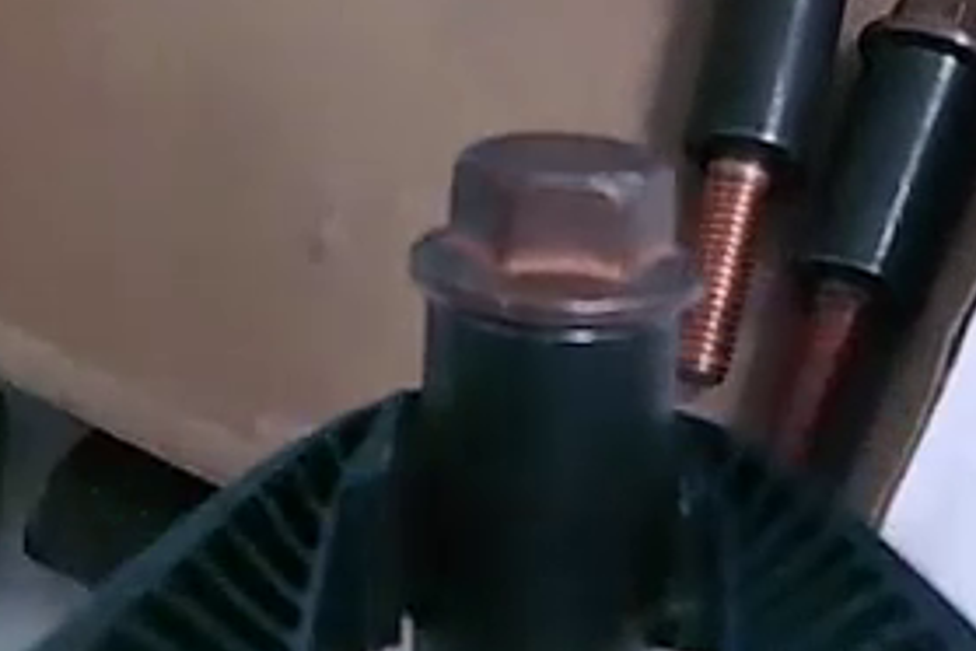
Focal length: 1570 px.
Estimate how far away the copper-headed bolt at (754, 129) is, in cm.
23.7
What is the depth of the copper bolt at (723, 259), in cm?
23.4
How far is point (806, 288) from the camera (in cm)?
23.2
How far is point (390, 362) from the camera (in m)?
0.235
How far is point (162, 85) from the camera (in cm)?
25.5
